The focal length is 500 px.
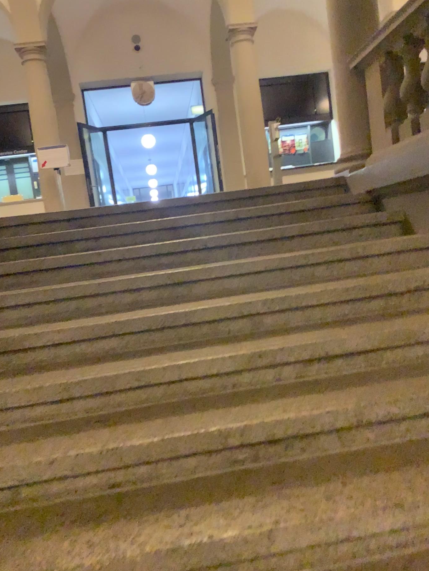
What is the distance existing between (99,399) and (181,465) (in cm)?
47

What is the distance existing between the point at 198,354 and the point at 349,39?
3182 millimetres

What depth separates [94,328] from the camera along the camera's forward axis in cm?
223

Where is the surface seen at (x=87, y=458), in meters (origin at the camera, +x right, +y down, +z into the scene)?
(-0.40, 0.54, 1.57)

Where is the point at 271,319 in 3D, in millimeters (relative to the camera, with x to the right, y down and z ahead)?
(253, 150, 2218)

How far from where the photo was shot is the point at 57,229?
3.24 m

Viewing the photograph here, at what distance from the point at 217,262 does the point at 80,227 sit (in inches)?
43.5

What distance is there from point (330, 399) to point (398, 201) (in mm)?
1673

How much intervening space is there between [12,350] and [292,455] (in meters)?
1.29

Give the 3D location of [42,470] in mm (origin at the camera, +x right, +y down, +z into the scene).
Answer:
(-535, 576, 1560)

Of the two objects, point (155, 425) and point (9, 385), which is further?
point (9, 385)

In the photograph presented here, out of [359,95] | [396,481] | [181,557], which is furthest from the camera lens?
[359,95]

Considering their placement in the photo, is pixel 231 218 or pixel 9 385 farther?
pixel 231 218

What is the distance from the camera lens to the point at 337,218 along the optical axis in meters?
3.04

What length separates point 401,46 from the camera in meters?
3.28

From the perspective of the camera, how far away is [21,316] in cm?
236

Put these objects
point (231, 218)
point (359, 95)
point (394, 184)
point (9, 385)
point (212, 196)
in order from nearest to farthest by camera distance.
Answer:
point (9, 385)
point (394, 184)
point (231, 218)
point (212, 196)
point (359, 95)

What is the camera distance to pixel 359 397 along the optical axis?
1704 millimetres

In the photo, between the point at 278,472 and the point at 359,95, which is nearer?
the point at 278,472

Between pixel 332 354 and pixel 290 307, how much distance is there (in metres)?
0.36

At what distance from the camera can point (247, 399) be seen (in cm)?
182

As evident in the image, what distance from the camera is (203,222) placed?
125 inches

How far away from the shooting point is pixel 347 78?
3.95 metres
